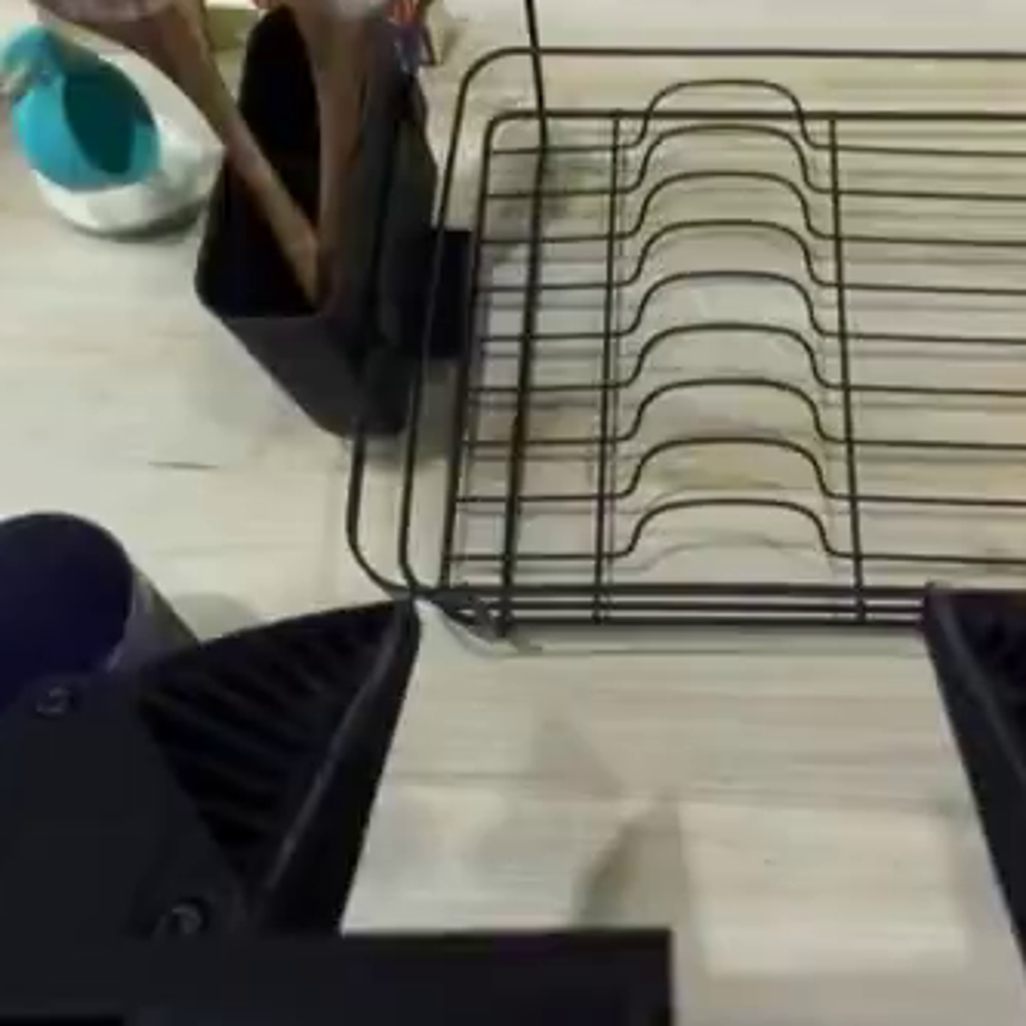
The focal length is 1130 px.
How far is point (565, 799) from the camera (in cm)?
45.4
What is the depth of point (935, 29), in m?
0.616
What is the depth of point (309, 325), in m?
0.393
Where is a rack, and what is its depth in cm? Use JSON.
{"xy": [919, 315], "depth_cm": 54.2}
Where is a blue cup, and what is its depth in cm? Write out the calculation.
Position in the image: (81, 115)
Opposite edges: (14, 119), (141, 94)
Span in the image = √((141 - 14)² + (119 - 94)²) = 129 px
Physical span ≈ 5.9 cm
Distance = focal length × physical span / span in the image = 1130 × 5.9 / 129 = 51.7 cm
